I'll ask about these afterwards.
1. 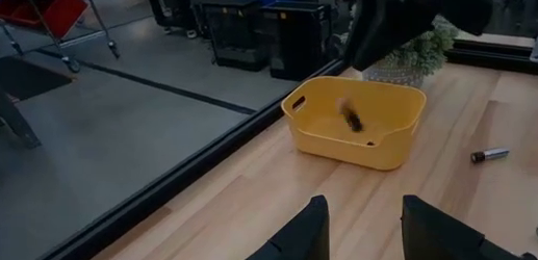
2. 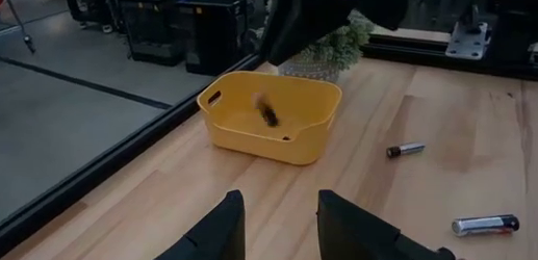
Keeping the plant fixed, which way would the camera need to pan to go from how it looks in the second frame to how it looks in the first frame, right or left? Left.
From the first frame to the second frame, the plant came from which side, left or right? Right.
